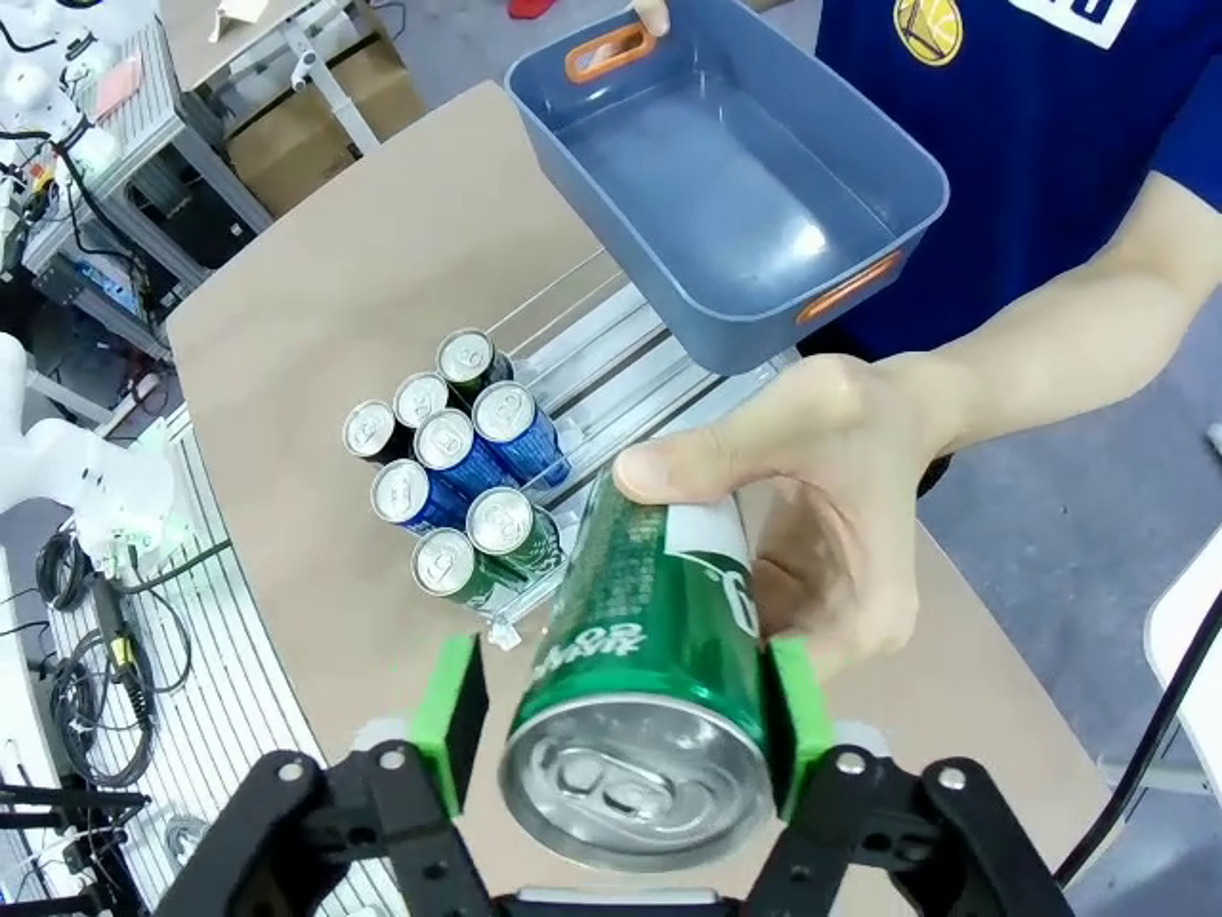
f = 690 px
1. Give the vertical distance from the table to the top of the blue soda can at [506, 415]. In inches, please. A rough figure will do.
6 in
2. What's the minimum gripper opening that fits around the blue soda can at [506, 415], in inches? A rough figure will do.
2 in
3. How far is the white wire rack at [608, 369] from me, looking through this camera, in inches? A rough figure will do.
27 in
